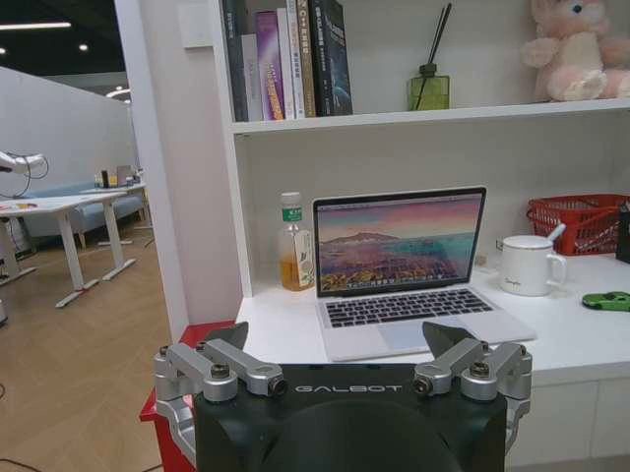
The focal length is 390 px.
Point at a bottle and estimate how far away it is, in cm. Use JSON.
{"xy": [293, 238], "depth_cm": 77.7}
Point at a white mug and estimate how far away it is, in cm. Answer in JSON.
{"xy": [528, 261], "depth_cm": 68.7}
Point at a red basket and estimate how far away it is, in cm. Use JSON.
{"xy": [589, 216], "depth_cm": 85.9}
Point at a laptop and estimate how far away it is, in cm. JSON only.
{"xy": [395, 255], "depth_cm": 69.8}
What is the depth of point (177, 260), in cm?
100.6
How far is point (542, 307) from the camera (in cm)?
65.8
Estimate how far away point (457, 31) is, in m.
0.916
